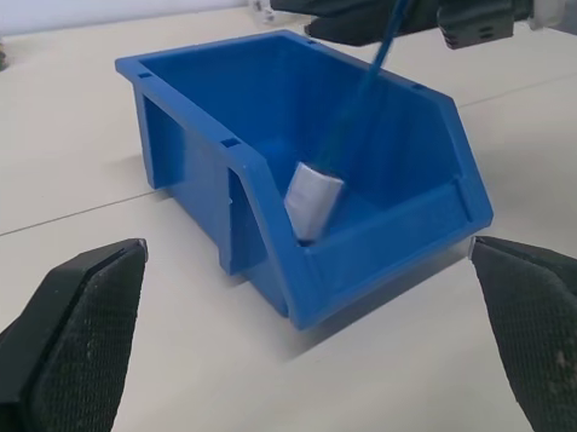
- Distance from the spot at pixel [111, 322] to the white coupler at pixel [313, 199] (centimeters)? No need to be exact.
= 19
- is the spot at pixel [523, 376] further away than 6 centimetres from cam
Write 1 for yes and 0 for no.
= 1
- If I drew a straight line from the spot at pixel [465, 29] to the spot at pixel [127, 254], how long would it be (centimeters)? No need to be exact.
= 16
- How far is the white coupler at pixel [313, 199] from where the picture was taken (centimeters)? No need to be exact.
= 26
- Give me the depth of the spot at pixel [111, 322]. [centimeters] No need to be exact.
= 8
